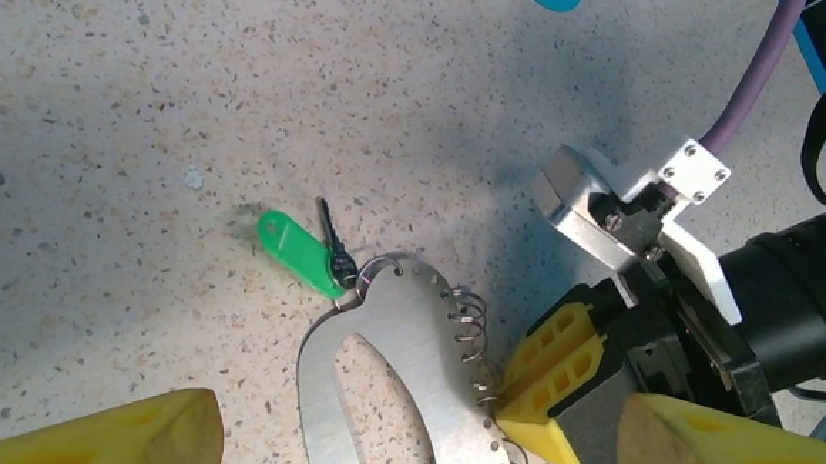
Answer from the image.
Operator: The gripper stays where it is. In which sideways direction in the picture should the green tag be moved to line up with it?
Robot: right
Operator: Suppose the gripper extends 0.068 m forward. Do the fingertips end up short of the point level with the small silver key?
Robot: yes
Operator: Quick check: is the end effector to the left of the small silver key?
Robot: no
Operator: After the gripper moves 0.2 m in its pointing direction, are the fingertips beyond the point level with the green tag?
Robot: yes
